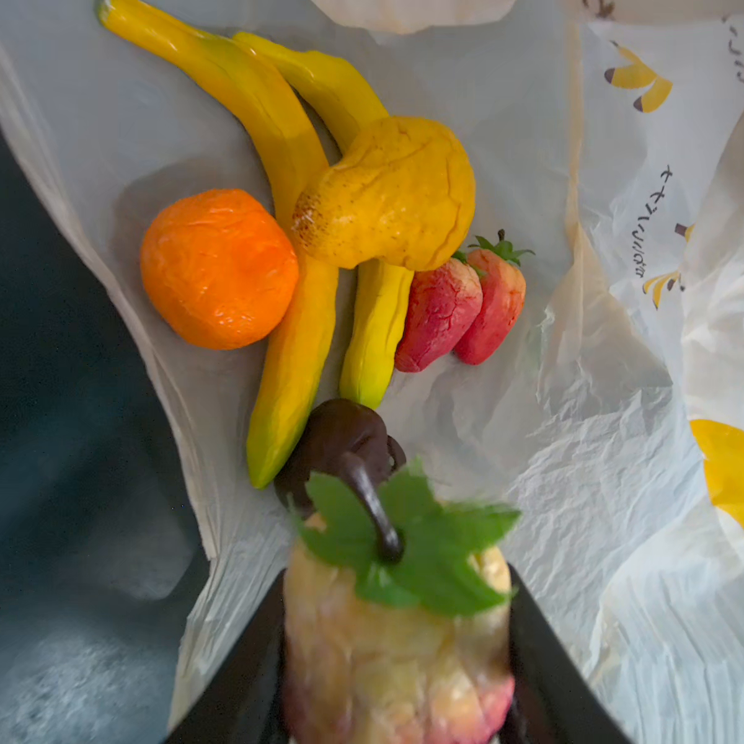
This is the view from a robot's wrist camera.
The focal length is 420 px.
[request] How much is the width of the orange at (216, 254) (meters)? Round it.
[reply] About 0.05 m.
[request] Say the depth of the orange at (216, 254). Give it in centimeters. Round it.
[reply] About 15 cm.
